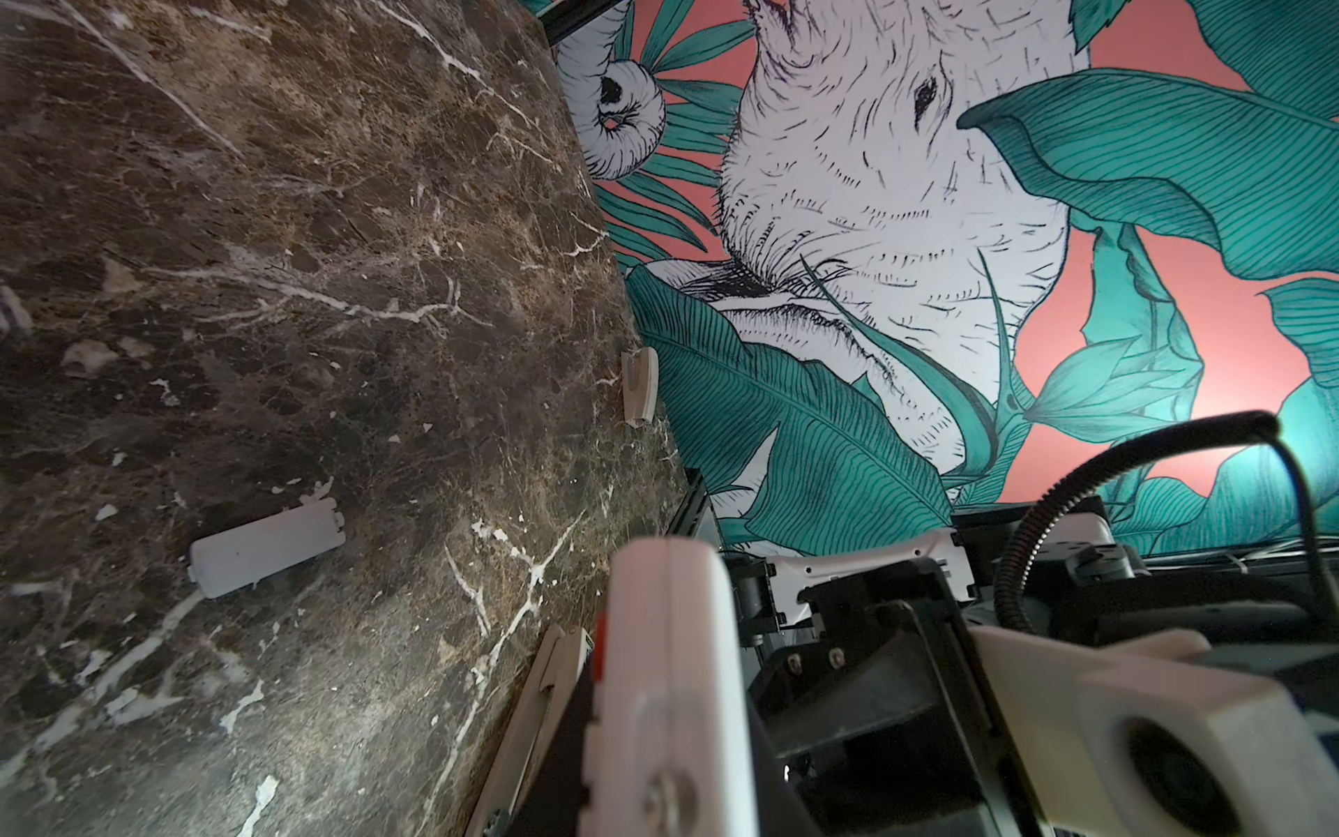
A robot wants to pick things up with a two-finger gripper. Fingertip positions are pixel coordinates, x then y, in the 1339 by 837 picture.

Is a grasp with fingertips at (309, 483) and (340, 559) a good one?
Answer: Yes

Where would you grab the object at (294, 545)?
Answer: [[256, 495], [288, 590]]

